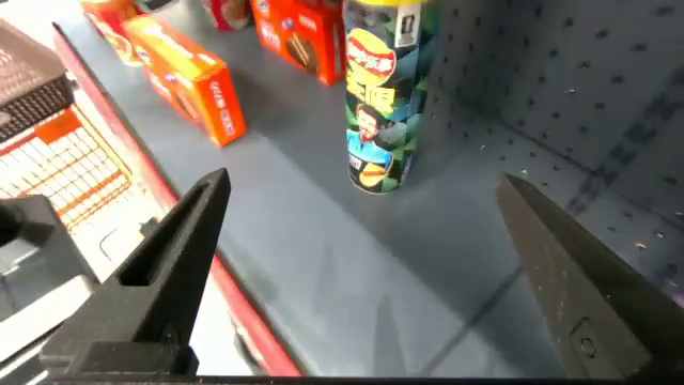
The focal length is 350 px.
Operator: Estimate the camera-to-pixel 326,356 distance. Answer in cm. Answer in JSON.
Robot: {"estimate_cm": 28.7}
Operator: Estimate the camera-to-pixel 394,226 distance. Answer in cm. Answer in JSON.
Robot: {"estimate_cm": 36.2}
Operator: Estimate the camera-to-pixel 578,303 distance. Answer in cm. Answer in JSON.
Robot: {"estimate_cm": 7.9}
